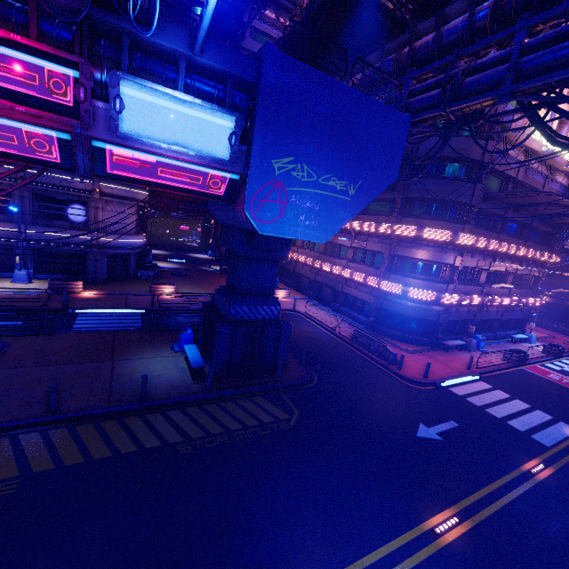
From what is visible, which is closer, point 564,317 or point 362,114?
point 362,114

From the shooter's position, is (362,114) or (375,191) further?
(375,191)

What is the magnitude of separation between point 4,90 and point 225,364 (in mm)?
11929

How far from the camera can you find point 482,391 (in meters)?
17.7

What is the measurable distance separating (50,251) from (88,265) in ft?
9.78

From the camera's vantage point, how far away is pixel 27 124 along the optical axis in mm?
7523

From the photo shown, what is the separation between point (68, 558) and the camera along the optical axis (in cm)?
636

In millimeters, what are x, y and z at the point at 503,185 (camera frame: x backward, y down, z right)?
(-23938, -8341, 18439)

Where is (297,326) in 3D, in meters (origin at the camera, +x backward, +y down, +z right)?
(-24.05, 3.57, 1.09)

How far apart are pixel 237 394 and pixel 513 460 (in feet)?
39.4

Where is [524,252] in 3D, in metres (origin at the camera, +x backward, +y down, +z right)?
(-25.56, -2.92, 21.53)

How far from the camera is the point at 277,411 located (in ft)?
41.4

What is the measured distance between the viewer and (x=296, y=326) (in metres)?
24.0

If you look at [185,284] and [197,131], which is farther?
[185,284]

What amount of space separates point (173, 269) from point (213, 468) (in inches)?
1269

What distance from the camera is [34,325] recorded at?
661 inches

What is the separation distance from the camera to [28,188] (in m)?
22.9

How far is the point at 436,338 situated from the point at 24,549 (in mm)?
25359

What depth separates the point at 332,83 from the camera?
35.2 ft

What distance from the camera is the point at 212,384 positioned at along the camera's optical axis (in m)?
13.5

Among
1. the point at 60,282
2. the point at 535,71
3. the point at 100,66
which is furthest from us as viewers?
the point at 60,282

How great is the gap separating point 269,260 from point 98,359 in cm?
980

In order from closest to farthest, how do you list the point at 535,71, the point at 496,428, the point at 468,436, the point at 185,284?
the point at 535,71 → the point at 468,436 → the point at 496,428 → the point at 185,284
